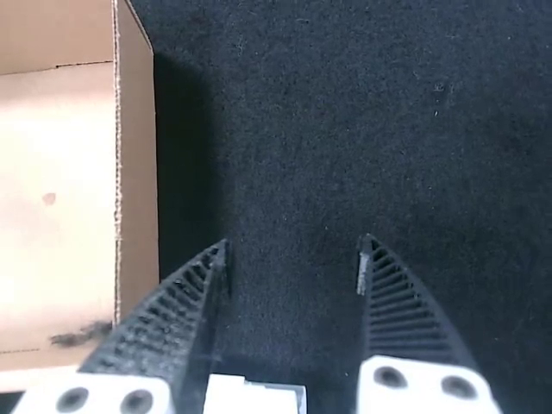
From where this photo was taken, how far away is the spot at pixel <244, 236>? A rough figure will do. Depth: 18 centimetres.
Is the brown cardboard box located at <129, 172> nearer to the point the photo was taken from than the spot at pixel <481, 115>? yes
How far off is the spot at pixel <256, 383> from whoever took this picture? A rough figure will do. About 17 centimetres.
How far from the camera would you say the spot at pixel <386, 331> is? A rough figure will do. About 9 centimetres from the camera.
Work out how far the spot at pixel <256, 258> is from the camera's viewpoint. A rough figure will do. That's 18 centimetres.
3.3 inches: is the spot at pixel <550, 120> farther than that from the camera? yes
